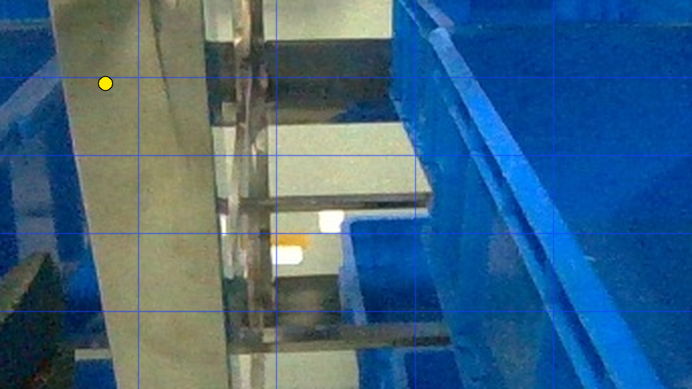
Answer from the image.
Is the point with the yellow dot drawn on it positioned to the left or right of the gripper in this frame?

left

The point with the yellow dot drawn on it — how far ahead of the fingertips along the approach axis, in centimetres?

11.2 centimeters

